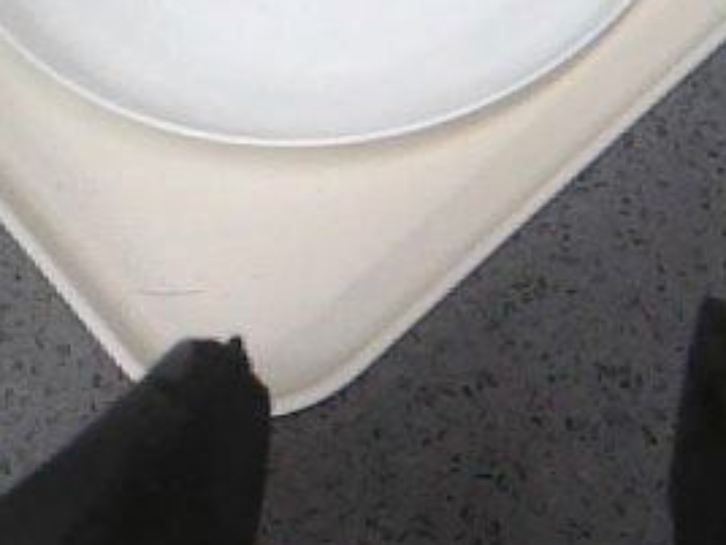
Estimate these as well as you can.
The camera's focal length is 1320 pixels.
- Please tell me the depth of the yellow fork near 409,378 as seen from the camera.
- No yellow fork in view, so I can't say.
- What's the distance from my viewpoint to the tray near 255,288?
- 28.7 centimetres.
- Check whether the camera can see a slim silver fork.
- No.
- Please report the distance between the lens and the spot at pixel 180,61.
- 30.2 centimetres.
- How far is the spot at pixel 426,505 from me, looking through this camera?
- 27.0 centimetres.
